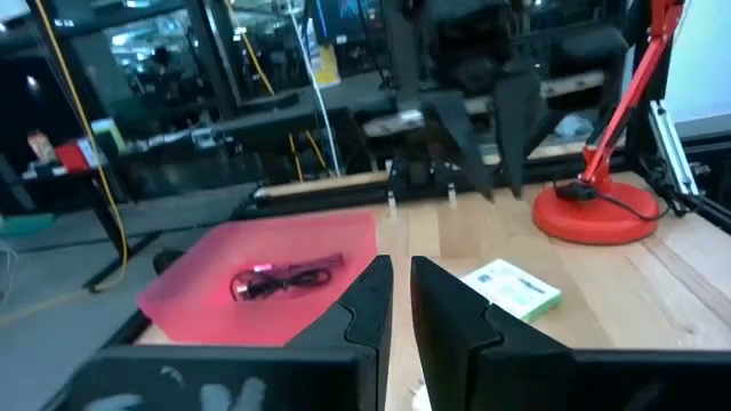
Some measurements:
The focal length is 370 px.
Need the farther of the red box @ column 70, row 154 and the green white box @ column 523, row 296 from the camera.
The red box is the more distant one.
